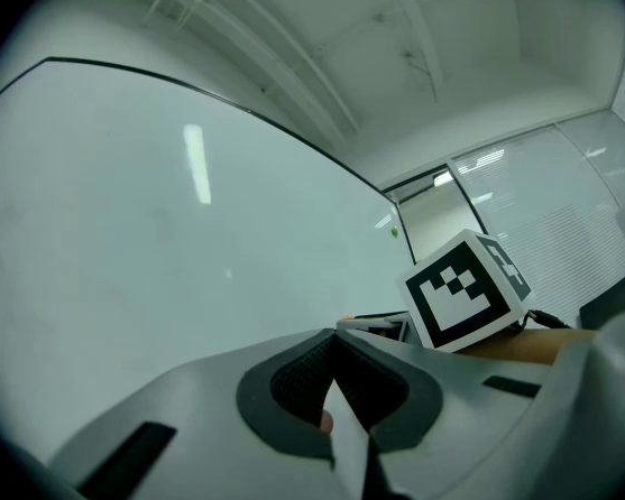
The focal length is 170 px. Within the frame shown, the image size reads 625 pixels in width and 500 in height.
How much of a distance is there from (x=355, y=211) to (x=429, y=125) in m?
1.754

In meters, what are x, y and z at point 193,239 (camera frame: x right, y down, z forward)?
(-0.124, -0.011, 0.161)

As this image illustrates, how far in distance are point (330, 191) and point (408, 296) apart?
0.289m

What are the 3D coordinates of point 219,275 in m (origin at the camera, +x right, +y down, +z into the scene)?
(-0.096, 0.026, 0.166)

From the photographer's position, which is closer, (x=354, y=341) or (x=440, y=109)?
(x=354, y=341)

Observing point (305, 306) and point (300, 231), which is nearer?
point (305, 306)

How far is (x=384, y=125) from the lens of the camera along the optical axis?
1553mm

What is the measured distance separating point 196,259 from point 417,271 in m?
0.198

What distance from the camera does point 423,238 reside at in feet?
8.368

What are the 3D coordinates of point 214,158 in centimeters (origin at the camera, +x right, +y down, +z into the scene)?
(-13.9, -12.6, 20.7)

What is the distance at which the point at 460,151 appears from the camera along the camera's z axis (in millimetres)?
951

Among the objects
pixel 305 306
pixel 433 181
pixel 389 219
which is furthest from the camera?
pixel 433 181

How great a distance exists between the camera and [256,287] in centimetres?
18.5

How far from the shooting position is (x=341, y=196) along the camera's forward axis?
365 mm

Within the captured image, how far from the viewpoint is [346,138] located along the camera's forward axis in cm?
186.1

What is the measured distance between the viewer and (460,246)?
0.285 feet

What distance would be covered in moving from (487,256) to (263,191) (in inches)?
10.26

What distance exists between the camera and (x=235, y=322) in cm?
15.7

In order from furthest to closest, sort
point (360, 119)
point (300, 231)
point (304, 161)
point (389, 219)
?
point (360, 119)
point (389, 219)
point (304, 161)
point (300, 231)

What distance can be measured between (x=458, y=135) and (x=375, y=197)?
58.22 inches

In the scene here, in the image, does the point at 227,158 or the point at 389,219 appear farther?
the point at 389,219

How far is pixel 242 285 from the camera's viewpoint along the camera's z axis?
0.177 meters

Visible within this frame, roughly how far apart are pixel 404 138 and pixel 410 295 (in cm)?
189.3
